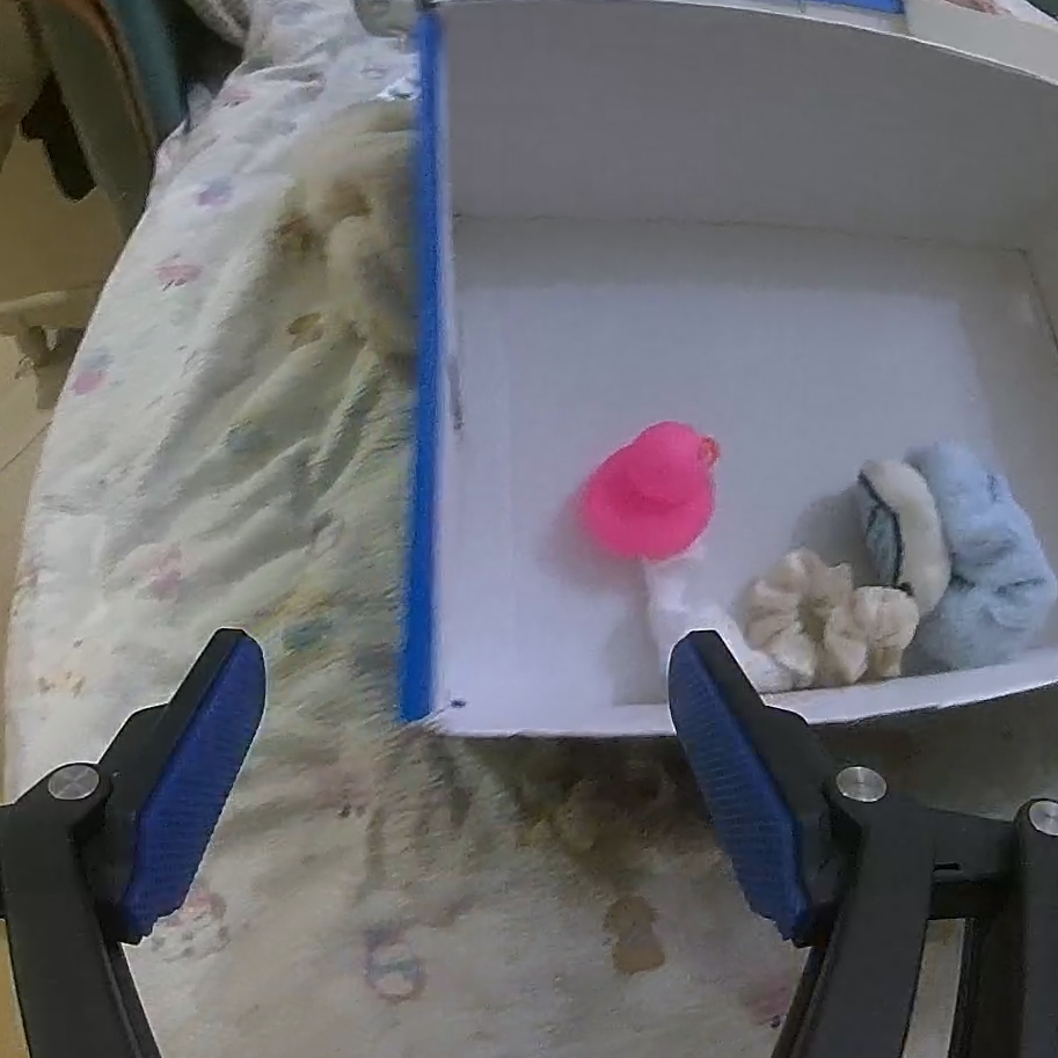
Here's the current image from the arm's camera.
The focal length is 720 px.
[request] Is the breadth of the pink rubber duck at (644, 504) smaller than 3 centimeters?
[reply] no
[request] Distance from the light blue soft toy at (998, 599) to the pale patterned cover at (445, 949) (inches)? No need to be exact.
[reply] roughly 9 inches
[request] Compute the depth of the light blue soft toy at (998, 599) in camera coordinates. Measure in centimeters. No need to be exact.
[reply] roughly 20 centimeters
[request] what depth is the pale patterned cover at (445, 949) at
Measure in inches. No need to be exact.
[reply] roughly 8 inches
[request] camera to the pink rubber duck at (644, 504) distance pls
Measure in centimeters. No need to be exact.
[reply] roughly 24 centimeters
